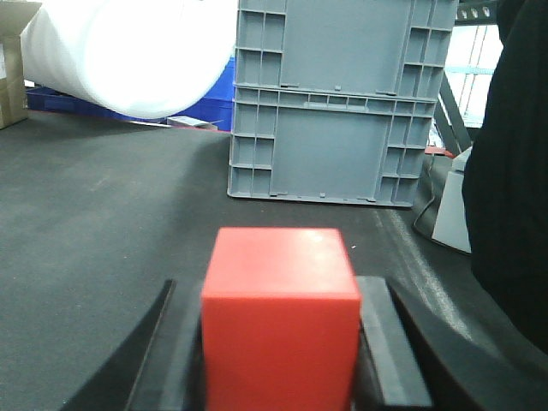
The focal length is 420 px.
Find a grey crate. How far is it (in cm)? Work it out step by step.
Position in the image: (334, 110)
Edge pixels: (231, 141), (423, 156)
Size in the image = sqrt((423 - 231)**2 + (156 - 141)**2) = 193 px
Actual size ~ 38.8 cm
Distance from the camera = focal length * actual size / size in the image = 420 * 38.8 / 193 = 84.4 cm
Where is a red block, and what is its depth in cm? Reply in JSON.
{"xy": [281, 342], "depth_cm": 8.7}
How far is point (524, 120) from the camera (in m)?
0.427
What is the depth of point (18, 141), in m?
1.106
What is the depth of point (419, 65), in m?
0.804
